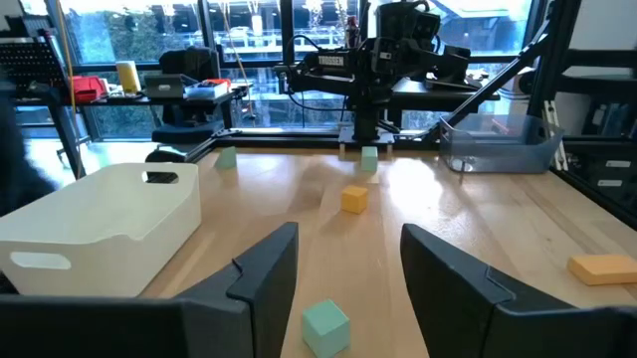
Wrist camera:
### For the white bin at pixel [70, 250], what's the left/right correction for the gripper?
Probably 237 mm to the left.

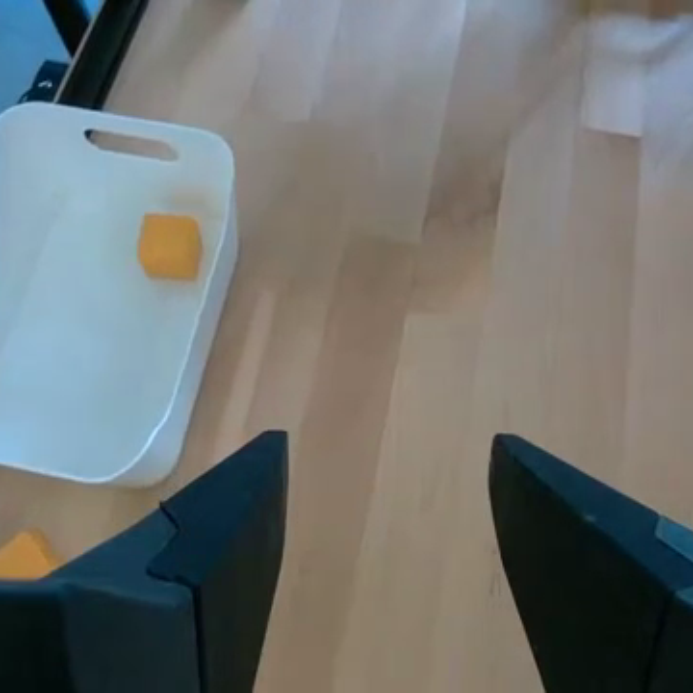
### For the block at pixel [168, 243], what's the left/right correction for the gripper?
Probably 114 mm to the left.

